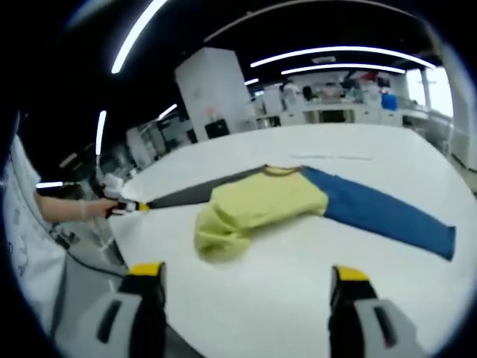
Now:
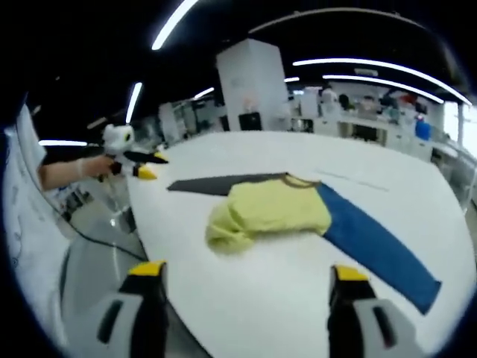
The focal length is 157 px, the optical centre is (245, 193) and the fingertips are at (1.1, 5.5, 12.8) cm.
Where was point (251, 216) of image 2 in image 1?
[241, 213]
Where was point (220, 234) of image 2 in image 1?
[209, 239]
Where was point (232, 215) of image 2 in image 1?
[220, 215]
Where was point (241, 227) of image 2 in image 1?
[232, 227]
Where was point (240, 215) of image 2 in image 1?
[228, 213]
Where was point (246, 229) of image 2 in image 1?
[238, 228]
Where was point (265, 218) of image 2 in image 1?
[256, 211]
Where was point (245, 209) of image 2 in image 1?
[232, 208]
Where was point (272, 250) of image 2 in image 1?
[272, 242]
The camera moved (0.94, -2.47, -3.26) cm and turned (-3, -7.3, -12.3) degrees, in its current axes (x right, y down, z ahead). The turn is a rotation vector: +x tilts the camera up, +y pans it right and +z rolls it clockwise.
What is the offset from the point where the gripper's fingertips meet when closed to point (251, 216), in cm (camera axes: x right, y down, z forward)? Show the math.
In image 1: (241, 213)
Lens distortion: too large to triangulate
Estimated depth ≈ 31.5 cm
Right of the camera = (x - centre x) · depth / focal length = (251 - 245) · 31.5 / 157 = 1.2 cm
Down from the camera = (y - centre y) · depth / focal length = (216 - 193) · 31.5 / 157 = 4.6 cm
Offset = (right, down, depth) - fingertips = (1.2, 4.6, 31.5) - (1.1, 5.5, 12.8) = (0.1, -0.9, 18.7) cm
Would closing now pinch that exact spot? no
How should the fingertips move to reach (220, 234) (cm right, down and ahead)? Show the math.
In image 1: (209, 239)
Lens distortion: too large to triangulate
Estimated depth ≈ 29.0 cm
Right of the camera ≈ -4.9 cm
Down from the camera ≈ 7.8 cm
Offset = (right, down, depth) - fingertips = (-4.9, 7.8, 29.0) - (1.1, 5.5, 12.8) = (-6.0, 2.3, 16.2) cm
Would closing now pinch that exact spot? no
